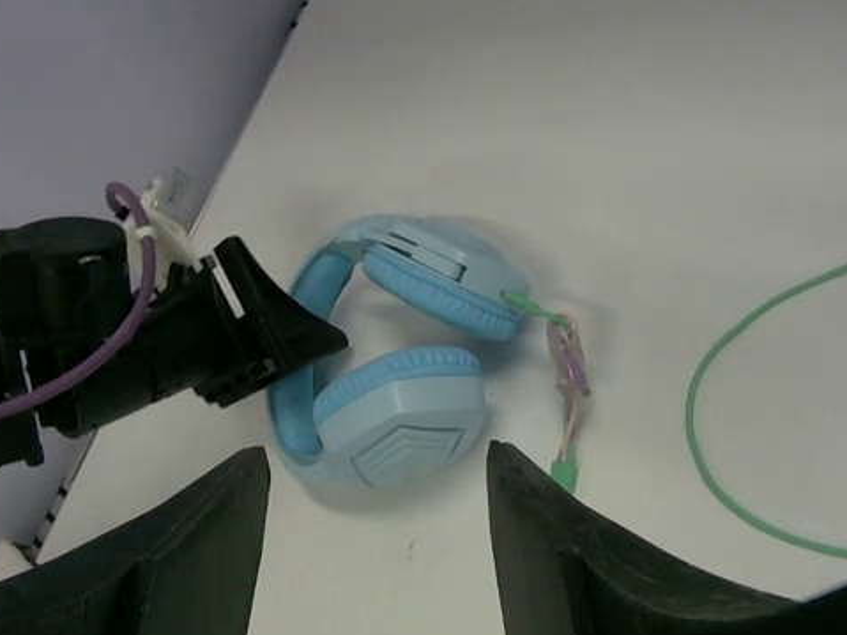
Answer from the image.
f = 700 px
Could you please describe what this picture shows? A pair of light blue headphones with a green cable lies on a white surface, with a black robotic gripper reaching in from the left and two dark gripper fingers at the bottom edge.
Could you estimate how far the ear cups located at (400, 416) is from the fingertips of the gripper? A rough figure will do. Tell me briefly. The ear cups located at (400, 416) lies roughly 22 cm from the fingertips.
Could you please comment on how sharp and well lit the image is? The image is slightly soft, with dim but fairly even lighting.
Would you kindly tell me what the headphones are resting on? A white surface
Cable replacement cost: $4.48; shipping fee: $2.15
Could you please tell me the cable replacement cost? $4.48
